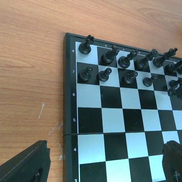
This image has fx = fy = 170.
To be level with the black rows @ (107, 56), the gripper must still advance 16.4 centimetres.
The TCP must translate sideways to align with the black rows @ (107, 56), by 0.2 centimetres to the right.
